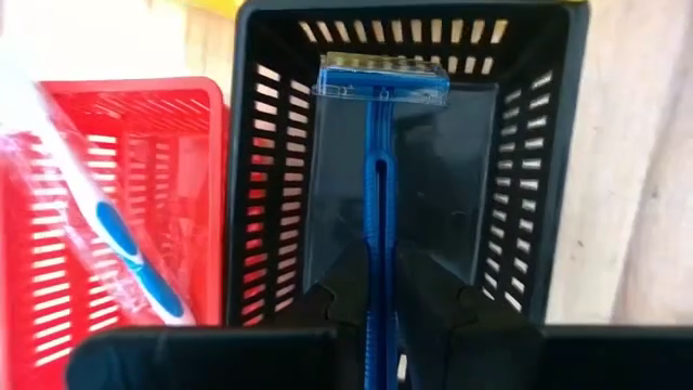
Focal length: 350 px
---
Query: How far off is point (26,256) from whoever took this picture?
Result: Roughly 16.3 cm
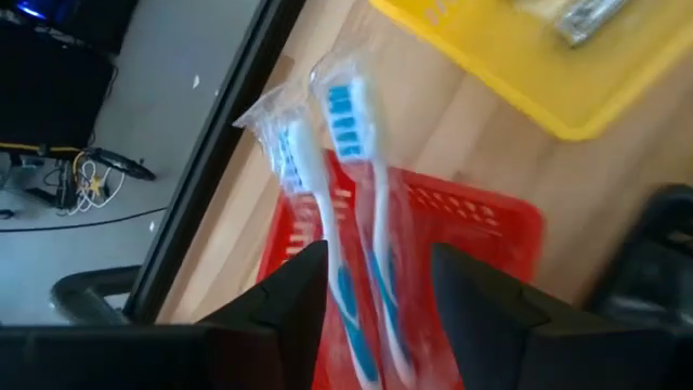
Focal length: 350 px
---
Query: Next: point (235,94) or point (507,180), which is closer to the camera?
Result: Point (507,180)
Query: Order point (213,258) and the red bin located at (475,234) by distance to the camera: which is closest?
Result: The red bin located at (475,234)
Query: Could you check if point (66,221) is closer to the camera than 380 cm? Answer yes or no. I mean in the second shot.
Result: Yes
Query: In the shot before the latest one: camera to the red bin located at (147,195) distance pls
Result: Roughly 19.8 cm
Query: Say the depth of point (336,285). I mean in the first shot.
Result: Roughly 7.5 cm
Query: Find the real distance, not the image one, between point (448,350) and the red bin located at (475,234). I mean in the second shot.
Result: Roughly 6.1 cm
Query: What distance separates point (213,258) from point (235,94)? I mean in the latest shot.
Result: Roughly 12.4 cm
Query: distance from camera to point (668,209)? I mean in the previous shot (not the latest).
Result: Roughly 14.3 cm
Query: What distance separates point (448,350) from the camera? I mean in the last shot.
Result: Roughly 16.6 cm
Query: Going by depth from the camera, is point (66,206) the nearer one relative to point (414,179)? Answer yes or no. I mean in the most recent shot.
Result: No
